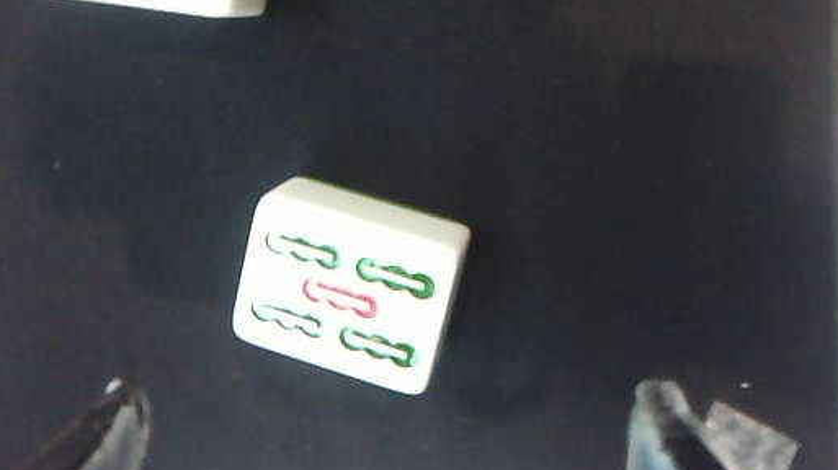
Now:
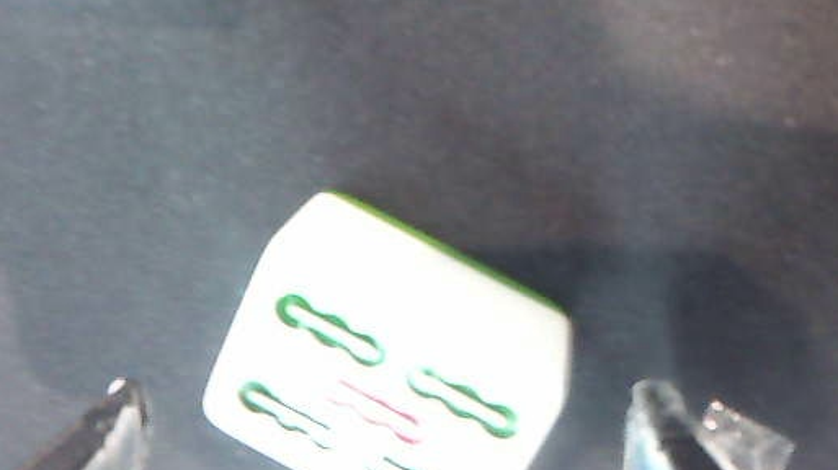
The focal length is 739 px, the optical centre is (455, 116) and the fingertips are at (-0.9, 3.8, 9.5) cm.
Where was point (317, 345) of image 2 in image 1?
[297, 263]
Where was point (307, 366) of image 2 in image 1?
[293, 279]
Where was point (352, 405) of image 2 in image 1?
[325, 299]
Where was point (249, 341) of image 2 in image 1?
[255, 273]
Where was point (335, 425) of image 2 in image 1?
[317, 317]
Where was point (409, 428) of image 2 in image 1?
[364, 306]
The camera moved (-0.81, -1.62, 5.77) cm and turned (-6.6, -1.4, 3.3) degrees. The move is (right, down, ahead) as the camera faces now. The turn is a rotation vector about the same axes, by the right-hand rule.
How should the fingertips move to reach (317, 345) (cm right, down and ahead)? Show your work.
Same point in image 1: (297, 263)
Lens distortion: small
Without the rotation = (297, 263) rotated by (6.6, 1.4, -3.3) degrees = (324, 184)
Shift in y = 184 - 345 = -161 px
Pixels from centre = 184 - 116 = 68 px
Depth = (focal length · move down - pixels from centre · move ahead) / shift = (739 · (-1.62) - 68 · 5.77) / (-161) = (-1197.18 - 392.36) / (-161) = -1589.54 / (-161) = 9.9 cm
Right of the camera = (x - centre x) · depth / focal length = (317 - 455) · 9.9 / 739 = -1.8 cm
Down from the camera = (y - centre y) · depth / focal length = (345 - 116) · 9.9 / 739 = 3.1 cm
Offset = (right, down, depth) - fingertips = (-1.8, 3.1, 9.9) - (-0.9, 3.8, 9.5) = (-0.9, -0.7, 0.4) cm
Would the fingertips close on that exact spot? maybe
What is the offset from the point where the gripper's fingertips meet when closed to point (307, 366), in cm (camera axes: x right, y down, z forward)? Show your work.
Same point in image 1: (293, 279)
Lens distortion: small
Without the rotation = (293, 279) rotated by (6.6, 1.4, -3.3) degrees = (322, 199)
Shift in y = 199 - 366 = -167 px
Pixels from centre = 199 - 116 = 83 px
Depth = (focal length · move down - pixels from centre · move ahead) / shift = (739 · (-1.62) - 83 · 5.77) / (-167) = (-1197.18 - 478.91) / (-167) = -1676.09 / (-167) = 10.0 cm
Right of the camera = (x - centre x) · depth / focal length = (307 - 455) · 10.0 / 739 = -2.0 cm
Down from the camera = (y - centre y) · depth / focal length = (366 - 116) · 10.0 / 739 = 3.4 cm
Offset = (right, down, depth) - fingertips = (-2.0, 3.4, 10.0) - (-0.9, 3.8, 9.5) = (-1.1, -0.4, 0.5) cm
Would the fingertips close on that exact spot? maybe
